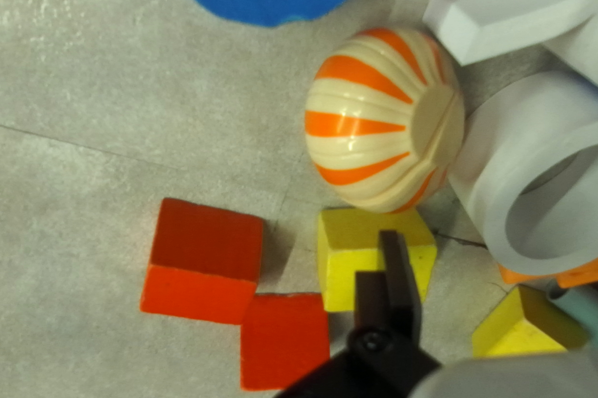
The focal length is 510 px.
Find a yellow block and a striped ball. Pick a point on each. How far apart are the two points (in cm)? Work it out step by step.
Yellow block: pixel (349, 226), depth ≈ 19.4 cm
Striped ball: pixel (383, 103), depth ≈ 13.6 cm
Offset in the image plane ≈ 3.3 cm
Depth offset = 19.4 − 13.6 = 5.8 cm
Straight-line distance = √(offset in the image plane² + depth offset²) = √(3.3² + 5.8²) = 6.7 cm
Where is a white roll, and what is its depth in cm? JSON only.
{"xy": [569, 137], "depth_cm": 15.5}
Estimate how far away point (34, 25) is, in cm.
15.2
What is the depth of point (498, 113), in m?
0.18
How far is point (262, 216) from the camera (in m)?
0.21
